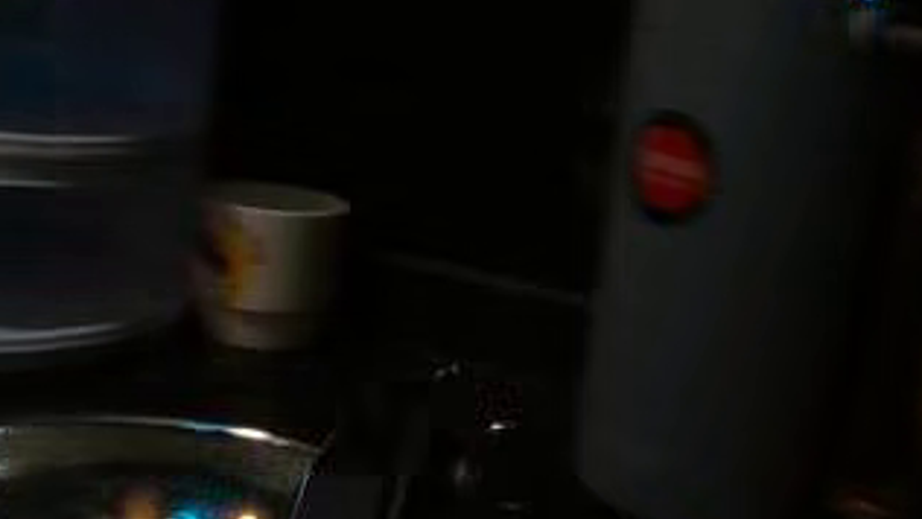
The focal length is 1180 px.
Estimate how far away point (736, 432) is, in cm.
51.0
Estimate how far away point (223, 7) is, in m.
0.647
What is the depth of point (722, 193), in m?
0.479
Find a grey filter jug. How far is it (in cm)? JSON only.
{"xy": [762, 103], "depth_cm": 47.0}
